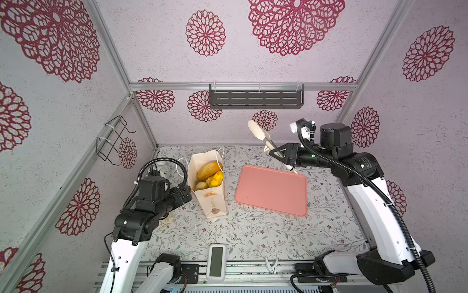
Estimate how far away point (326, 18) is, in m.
0.743
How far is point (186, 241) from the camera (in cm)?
84.8
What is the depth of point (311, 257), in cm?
80.0
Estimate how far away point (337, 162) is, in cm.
41.3
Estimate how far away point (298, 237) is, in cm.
85.8
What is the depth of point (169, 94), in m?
0.997
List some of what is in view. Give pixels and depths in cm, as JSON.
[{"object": "yellow orange striped fake bread", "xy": [218, 178], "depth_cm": 79.5}, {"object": "small round fake bread", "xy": [201, 185], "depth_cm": 80.7}, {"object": "white digital timer", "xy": [216, 259], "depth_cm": 75.6}, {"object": "white plastic clip", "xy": [271, 269], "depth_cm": 75.3}]
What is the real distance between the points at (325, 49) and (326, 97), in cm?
26.5
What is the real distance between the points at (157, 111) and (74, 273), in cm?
82.6
